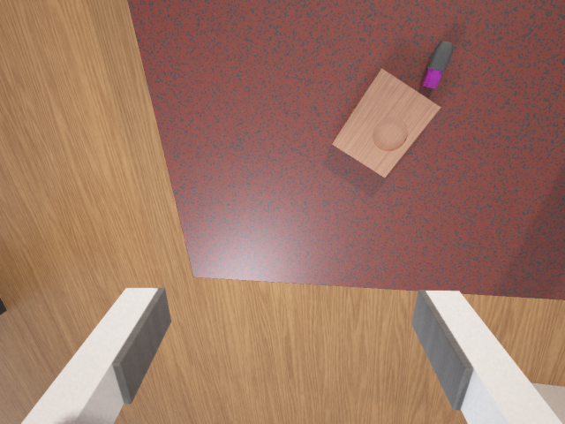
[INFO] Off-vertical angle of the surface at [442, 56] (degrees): 89
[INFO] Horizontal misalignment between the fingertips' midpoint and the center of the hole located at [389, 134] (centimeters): 5.2
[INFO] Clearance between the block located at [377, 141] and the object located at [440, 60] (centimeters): 0.6
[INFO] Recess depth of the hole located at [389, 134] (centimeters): 0.5
